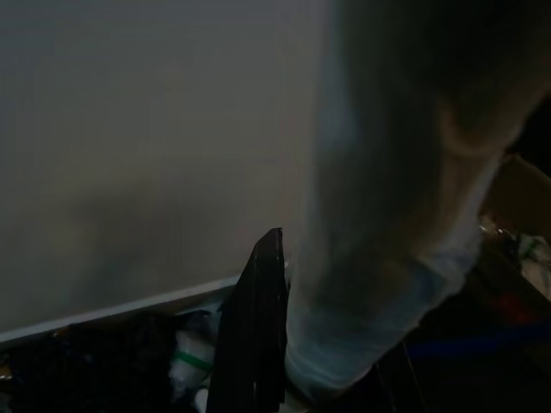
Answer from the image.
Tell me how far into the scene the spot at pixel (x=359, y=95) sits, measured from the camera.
The camera is 5.2 centimetres from the spot at pixel (x=359, y=95).

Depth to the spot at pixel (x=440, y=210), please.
Roughly 5.5 centimetres from the viewpoint.

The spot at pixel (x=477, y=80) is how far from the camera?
The camera is 5.5 centimetres from the spot at pixel (x=477, y=80).

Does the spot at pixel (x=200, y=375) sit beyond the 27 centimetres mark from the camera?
yes

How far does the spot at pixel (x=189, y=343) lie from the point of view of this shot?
It's about 63.0 centimetres away.

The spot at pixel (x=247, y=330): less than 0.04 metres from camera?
no

